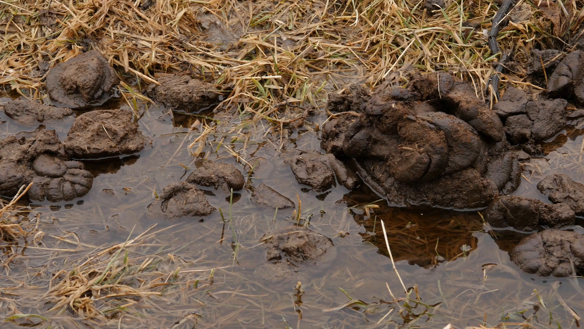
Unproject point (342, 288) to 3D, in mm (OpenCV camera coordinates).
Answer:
(300, 743, 3027)

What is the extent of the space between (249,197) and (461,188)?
1510 mm

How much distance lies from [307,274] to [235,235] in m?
0.58

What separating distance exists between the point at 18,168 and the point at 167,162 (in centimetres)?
107

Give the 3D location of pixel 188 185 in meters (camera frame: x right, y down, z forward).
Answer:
(-0.74, 0.15, 3.60)

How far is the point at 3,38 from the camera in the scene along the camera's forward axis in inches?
202

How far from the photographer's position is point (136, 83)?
4.83 meters

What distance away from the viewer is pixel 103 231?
3.44 meters

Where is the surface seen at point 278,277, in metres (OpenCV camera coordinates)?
(-0.08, 0.70, 3.13)

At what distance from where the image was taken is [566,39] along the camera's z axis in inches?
187

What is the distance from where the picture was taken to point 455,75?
177 inches

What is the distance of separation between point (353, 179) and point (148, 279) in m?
1.62

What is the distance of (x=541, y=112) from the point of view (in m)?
4.12

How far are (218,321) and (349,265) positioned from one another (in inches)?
35.1

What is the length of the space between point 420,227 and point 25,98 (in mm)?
3685

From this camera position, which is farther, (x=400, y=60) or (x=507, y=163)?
(x=400, y=60)

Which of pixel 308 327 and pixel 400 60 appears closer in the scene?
pixel 308 327

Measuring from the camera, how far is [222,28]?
203 inches

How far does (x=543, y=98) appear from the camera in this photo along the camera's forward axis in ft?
14.4

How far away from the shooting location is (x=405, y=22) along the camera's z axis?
484 cm

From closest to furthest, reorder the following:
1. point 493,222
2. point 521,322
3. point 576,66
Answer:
1. point 521,322
2. point 493,222
3. point 576,66

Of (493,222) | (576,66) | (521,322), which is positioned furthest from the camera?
(576,66)
